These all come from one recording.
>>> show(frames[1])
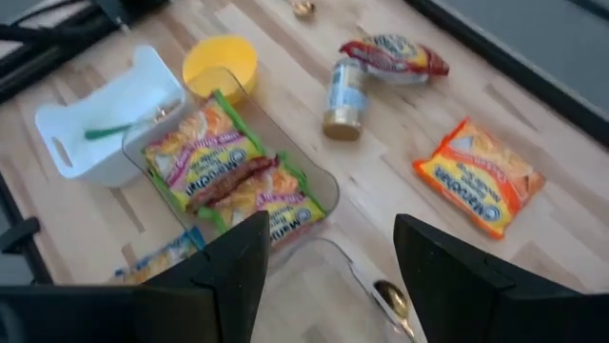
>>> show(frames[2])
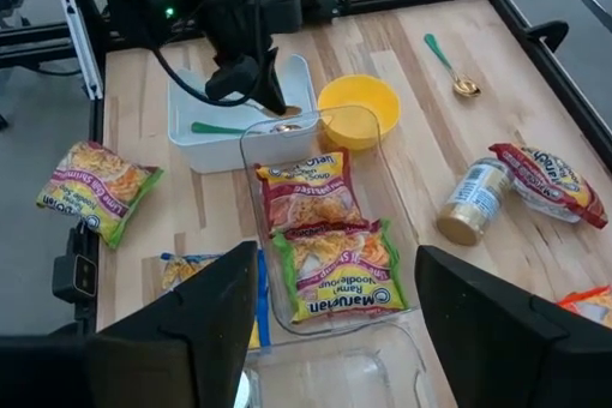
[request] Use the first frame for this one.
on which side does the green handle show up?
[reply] left
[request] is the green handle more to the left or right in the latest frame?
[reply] right
